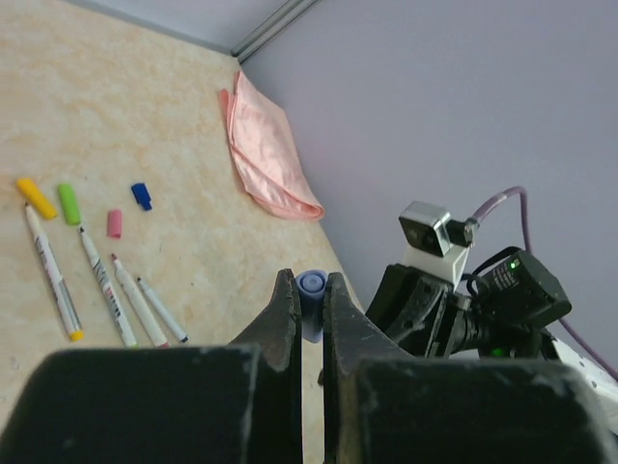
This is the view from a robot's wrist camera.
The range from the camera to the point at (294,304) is 107 mm.
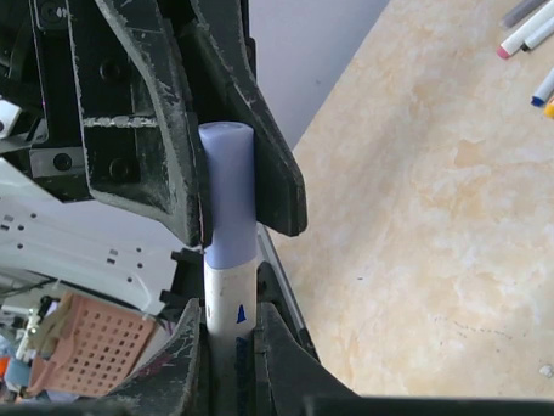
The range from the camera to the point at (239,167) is 100 mm.
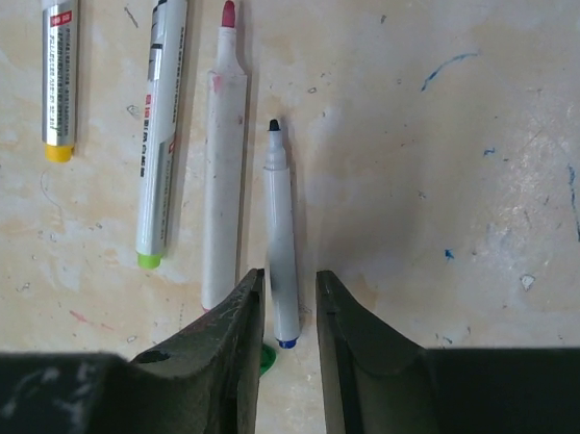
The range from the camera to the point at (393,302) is 146 mm.
